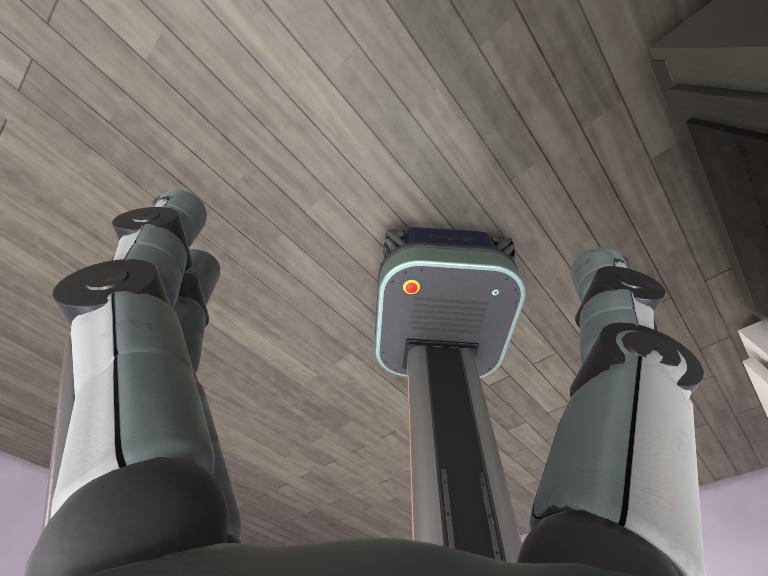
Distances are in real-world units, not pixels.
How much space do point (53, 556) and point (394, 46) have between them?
1041mm

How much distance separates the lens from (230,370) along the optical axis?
1560 mm

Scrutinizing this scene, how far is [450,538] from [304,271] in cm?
90.2

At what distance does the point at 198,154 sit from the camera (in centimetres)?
102.5

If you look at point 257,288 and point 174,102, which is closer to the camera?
point 174,102

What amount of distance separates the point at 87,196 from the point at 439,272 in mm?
1152

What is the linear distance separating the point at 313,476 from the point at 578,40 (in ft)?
7.586

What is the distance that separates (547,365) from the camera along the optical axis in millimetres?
1474

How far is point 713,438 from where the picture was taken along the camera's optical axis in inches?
67.90

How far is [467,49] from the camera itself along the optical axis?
2.817 feet

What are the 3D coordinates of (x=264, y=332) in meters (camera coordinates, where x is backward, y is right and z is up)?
(-1.421, -0.494, -0.184)

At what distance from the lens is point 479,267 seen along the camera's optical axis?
92.5cm

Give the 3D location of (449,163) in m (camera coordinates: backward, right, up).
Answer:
(-1.016, 0.193, 0.368)

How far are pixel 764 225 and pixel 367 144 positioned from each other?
0.990 metres

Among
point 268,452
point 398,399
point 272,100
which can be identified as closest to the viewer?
point 272,100

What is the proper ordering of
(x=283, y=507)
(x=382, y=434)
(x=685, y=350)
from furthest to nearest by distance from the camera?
(x=283, y=507)
(x=382, y=434)
(x=685, y=350)

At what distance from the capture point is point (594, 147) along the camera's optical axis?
977 millimetres

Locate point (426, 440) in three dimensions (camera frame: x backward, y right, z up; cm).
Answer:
(-80.6, 10.0, -35.7)

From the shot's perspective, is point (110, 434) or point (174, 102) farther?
point (174, 102)

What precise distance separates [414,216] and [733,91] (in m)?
0.749

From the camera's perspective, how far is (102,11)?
2.758ft

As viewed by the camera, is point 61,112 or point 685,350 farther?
point 61,112

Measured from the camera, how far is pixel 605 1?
79.9 cm
